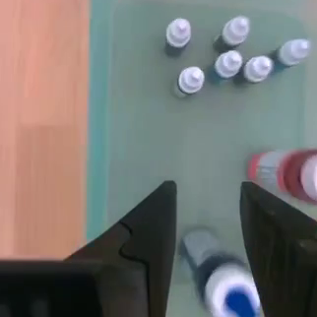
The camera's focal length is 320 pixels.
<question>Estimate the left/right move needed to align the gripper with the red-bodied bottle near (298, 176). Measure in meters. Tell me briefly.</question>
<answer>Something like 0.063 metres to the right.</answer>
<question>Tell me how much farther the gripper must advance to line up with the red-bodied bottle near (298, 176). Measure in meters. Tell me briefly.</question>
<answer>Around 0.086 metres forward.</answer>
